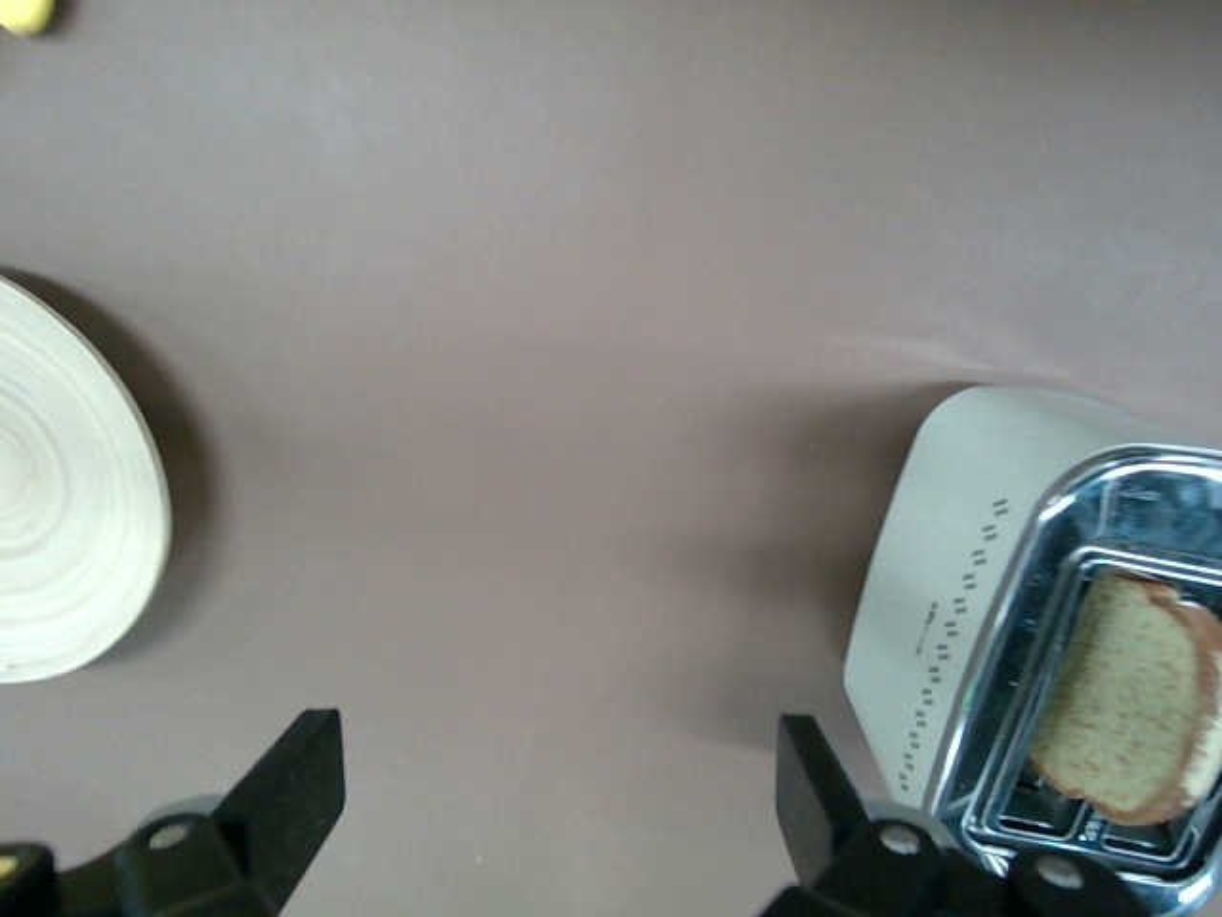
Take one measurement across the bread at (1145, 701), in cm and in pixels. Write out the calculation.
True size ≈ 10.2 cm
Edges: (1098, 815), (1187, 602)
Apparent size = √((1187 − 1098)² + (815 − 602)²) = 231 px
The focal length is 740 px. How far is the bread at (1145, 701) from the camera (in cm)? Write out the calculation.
Distance from the camera = focal length × true size ÷ apparent size = 740 × 10.2 ÷ 231 = 32.7 cm
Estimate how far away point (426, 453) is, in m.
0.51
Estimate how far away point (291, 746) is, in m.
0.13
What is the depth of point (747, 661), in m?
0.54
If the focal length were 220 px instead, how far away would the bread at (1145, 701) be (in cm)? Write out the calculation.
Distance from the camera = focal length × true size ÷ apparent size = 220 × 10.2 ÷ 231 = 9.7 cm
